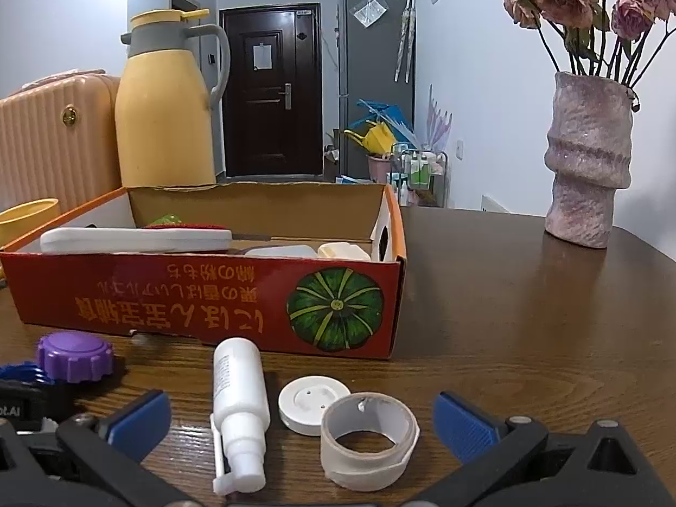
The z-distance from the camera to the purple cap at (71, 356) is 21.5 centimetres.
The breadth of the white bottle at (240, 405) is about 2.9 centimetres.
